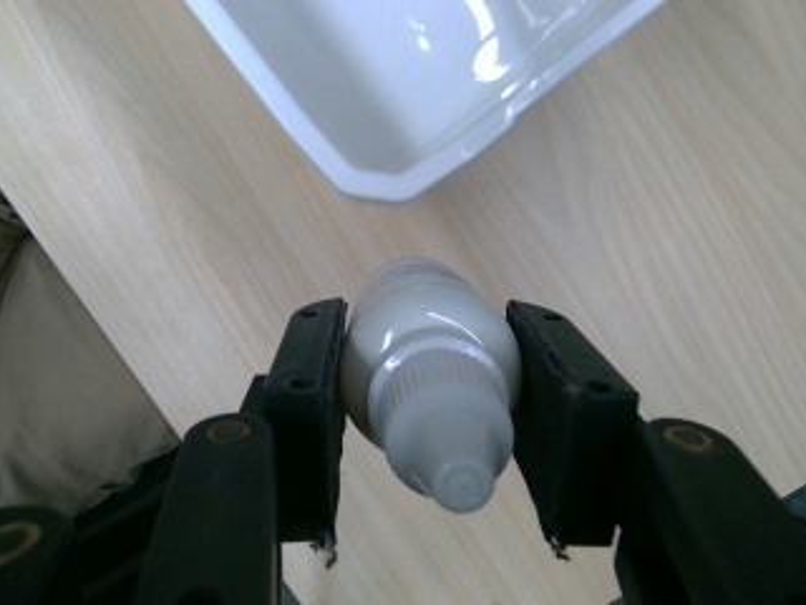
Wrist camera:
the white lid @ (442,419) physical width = 0.019 meters
